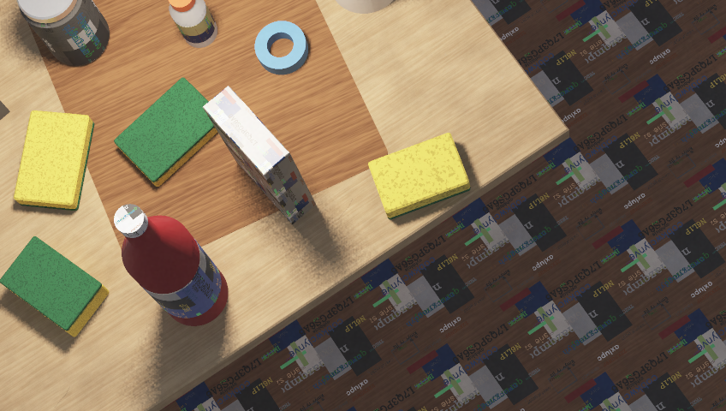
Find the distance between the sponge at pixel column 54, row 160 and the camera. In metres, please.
2.02 metres
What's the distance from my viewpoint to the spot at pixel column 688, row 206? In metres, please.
2.85 metres
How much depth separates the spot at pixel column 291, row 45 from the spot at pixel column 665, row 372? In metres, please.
0.72 metres
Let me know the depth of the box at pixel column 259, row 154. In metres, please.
1.82 metres
